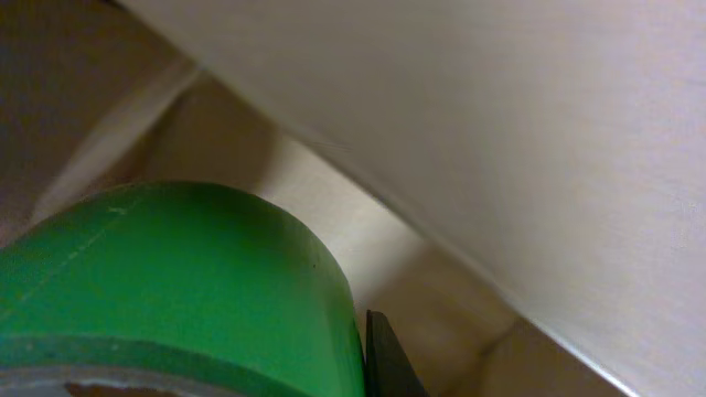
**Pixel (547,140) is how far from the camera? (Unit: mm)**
Around 151 mm

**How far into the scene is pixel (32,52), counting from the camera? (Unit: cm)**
Around 13.1 cm

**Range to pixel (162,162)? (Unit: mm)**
Around 146 mm

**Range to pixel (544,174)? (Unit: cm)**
Around 15.5 cm

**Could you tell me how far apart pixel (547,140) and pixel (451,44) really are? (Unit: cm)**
Around 5.8 cm

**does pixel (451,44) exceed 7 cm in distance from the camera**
Yes

